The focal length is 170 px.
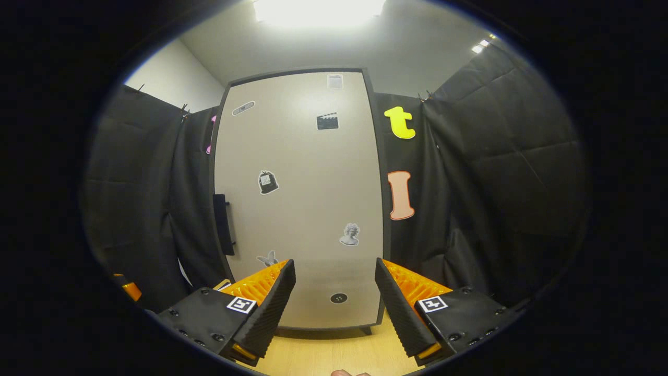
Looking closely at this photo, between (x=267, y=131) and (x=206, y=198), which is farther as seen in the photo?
(x=206, y=198)

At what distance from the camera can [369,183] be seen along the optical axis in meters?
0.321

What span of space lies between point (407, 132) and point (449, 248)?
810 millimetres

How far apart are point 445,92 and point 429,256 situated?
3.372 feet

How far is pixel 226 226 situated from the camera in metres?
0.279

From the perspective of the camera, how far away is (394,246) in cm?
103.6

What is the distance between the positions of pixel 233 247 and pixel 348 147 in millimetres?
335

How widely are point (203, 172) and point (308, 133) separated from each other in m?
0.989

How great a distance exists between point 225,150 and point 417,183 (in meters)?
0.975

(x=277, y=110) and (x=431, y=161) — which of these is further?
(x=431, y=161)

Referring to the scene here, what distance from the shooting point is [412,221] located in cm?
99.6

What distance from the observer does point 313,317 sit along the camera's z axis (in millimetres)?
333

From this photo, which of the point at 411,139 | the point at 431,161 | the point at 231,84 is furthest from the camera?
the point at 411,139

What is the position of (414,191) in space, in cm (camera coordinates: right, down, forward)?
(49.7, -0.2, 94.5)

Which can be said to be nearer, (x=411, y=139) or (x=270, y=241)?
(x=270, y=241)

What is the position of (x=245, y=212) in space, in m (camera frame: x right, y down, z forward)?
(-0.189, 0.049, 0.313)

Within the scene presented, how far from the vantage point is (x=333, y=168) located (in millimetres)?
319

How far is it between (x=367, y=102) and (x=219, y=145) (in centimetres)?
35.9

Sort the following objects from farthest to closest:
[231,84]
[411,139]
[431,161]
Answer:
[411,139], [431,161], [231,84]

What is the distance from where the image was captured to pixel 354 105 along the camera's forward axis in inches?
12.51

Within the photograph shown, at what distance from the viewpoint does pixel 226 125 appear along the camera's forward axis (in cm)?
30.9

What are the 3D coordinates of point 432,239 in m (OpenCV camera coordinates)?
(0.577, 0.317, 0.815)

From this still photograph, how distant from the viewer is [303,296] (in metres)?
0.327
